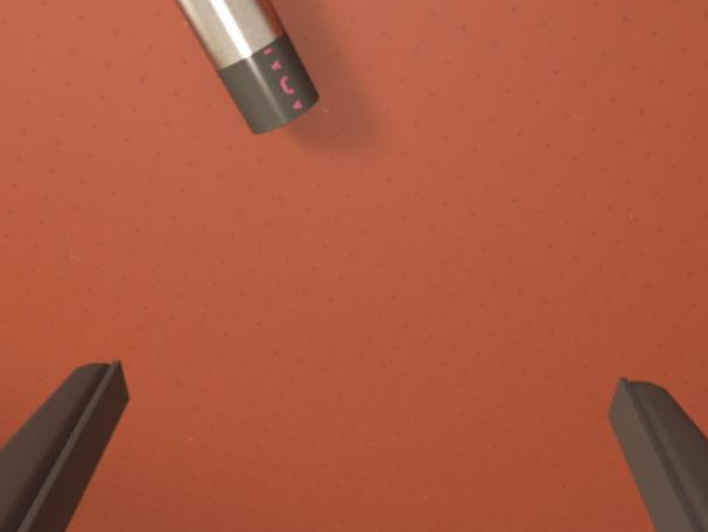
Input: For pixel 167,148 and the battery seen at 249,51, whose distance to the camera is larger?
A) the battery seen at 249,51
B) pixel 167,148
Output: B)
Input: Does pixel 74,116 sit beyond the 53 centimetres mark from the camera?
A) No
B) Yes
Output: A)
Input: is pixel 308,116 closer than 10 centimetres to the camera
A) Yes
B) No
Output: B)
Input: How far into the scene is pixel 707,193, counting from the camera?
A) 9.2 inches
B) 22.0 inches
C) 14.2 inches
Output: A)
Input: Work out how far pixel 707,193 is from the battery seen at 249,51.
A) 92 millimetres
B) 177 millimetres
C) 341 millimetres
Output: B)
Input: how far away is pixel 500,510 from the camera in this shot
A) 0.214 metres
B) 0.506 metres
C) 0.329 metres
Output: C)
